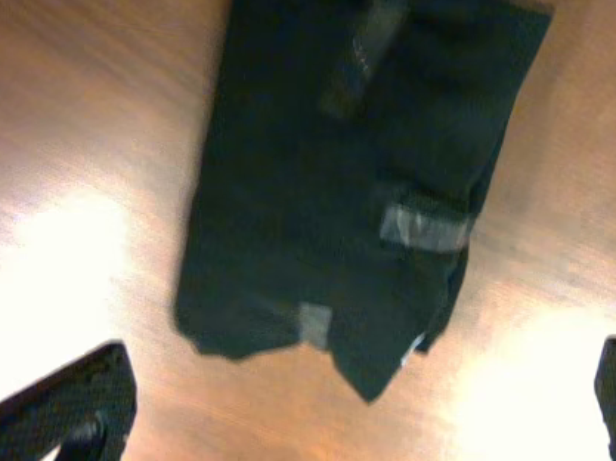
- what in-plane offset gets the end effector aligned with the garment at [370, 76] in the wrist cam view
- Right by 0.00 metres; up by 0.03 metres
- Estimate how much forward motion is left before the fingertips draw even with the garment at [370, 76].
- 0.12 metres
